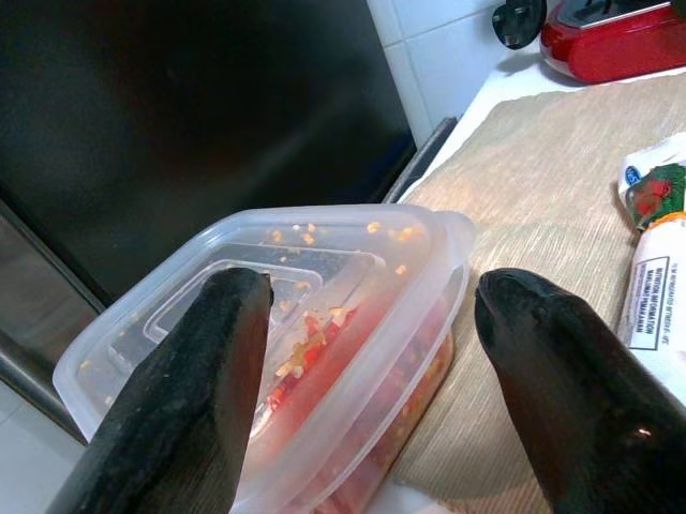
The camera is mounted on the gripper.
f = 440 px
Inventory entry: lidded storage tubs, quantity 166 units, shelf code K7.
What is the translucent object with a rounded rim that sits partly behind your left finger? It is a plastic food container with a lid.
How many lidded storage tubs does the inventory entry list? The entry lists 166 units of lidded storage tubs.
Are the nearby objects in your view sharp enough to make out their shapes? Yes, the nearby objects are clear enough for their shapes to be made out easily.
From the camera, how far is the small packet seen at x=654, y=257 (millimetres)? 161 millimetres
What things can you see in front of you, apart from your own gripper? A lidded plastic container, a white printed packet, a brown woven-looking surface, a red item, white tiles and a large black panel.
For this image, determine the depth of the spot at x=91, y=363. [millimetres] 207 millimetres
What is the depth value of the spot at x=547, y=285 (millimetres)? 83 millimetres
